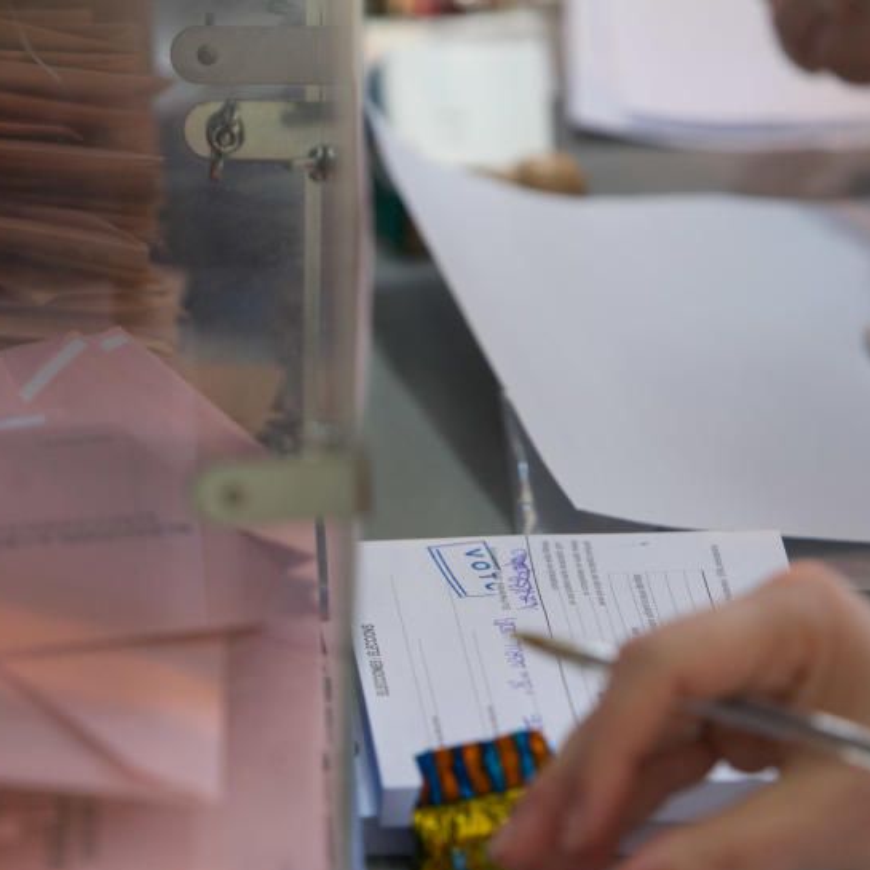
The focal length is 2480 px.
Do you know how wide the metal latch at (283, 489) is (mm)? about 16 mm
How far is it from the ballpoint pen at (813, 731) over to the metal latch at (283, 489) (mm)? about 163 mm
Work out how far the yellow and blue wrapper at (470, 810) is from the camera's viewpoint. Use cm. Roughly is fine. about 81 cm
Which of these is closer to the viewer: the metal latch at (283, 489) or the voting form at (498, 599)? the metal latch
